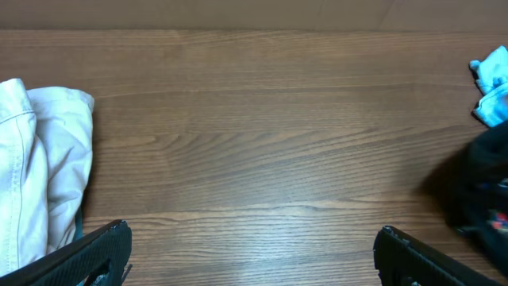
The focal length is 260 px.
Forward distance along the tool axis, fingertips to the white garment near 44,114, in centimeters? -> 25.0 centimeters
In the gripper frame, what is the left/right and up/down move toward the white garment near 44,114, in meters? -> left by 0.279 meters, down by 0.041 meters
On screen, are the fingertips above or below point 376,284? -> above
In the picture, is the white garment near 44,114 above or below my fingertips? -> above
